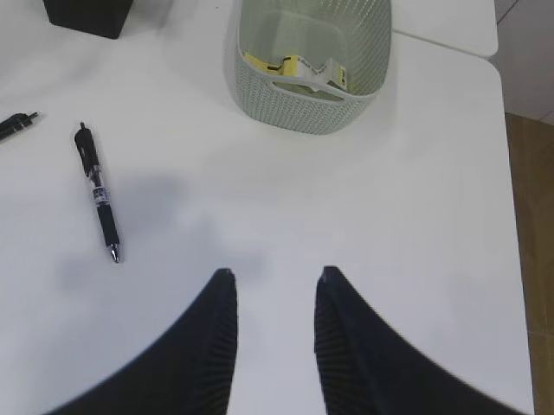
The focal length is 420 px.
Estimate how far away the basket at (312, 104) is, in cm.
41.7
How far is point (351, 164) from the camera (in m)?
0.469
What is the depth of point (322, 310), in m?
0.106
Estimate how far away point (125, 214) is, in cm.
39.4
